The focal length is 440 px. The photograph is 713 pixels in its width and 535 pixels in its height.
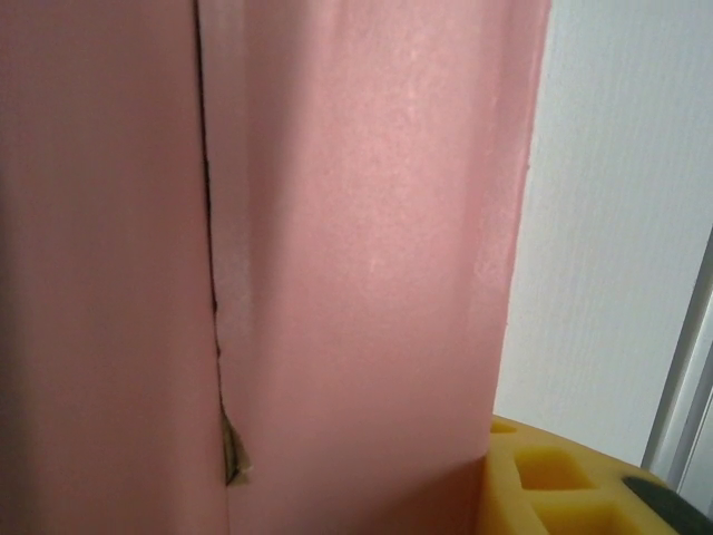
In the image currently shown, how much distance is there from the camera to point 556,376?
0.607 feet

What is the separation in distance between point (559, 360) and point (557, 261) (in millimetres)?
43

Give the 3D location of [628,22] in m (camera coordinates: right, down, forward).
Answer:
(0.102, -0.090, 0.160)

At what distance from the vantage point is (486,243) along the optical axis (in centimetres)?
5.5

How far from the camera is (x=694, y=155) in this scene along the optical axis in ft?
0.57

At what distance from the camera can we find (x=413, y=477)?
6.1 centimetres

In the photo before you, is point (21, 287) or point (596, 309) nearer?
point (21, 287)

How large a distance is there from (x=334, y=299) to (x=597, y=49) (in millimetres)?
164

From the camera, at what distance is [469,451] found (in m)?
0.06

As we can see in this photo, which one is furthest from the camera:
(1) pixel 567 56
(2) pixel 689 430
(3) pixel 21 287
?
(2) pixel 689 430

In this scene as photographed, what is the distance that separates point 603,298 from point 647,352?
0.04m

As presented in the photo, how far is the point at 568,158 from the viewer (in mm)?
166

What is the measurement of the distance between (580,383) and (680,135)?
10.9cm

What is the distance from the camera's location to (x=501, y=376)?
0.18 metres

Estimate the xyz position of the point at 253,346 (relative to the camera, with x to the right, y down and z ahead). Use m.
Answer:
(-0.012, 0.009, 0.052)

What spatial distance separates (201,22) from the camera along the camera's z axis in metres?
0.04

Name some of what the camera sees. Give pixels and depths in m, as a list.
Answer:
- pink box (368,279): 0.053 m

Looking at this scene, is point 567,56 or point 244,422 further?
point 567,56
